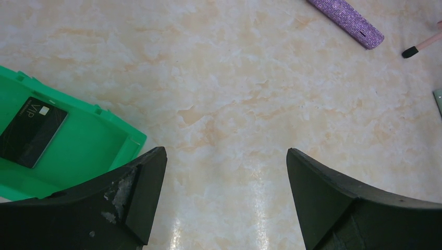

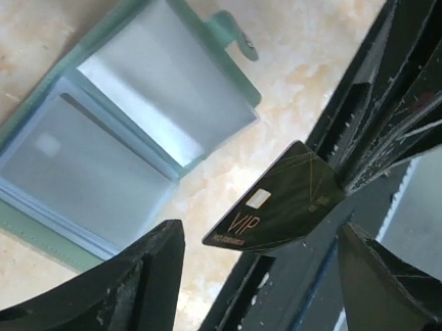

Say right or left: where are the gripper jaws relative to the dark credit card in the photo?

left

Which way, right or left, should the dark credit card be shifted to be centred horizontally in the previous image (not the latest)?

right

